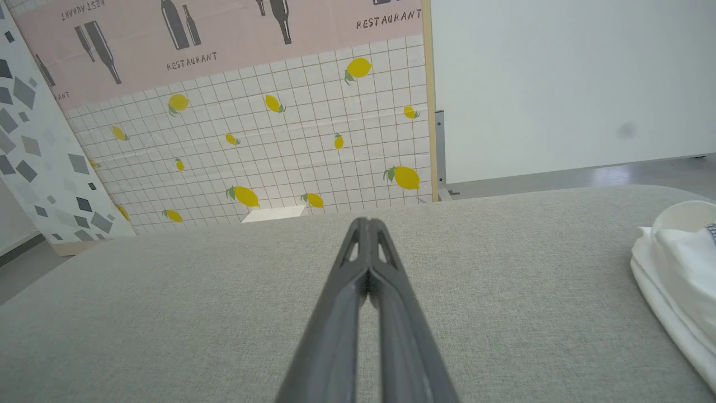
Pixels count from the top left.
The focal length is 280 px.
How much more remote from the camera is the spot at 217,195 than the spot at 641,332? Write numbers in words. Eighty-five centimetres.
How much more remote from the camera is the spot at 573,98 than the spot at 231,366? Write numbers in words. Seventy centimetres.
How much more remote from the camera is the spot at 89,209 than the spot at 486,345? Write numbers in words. Ninety-three centimetres.
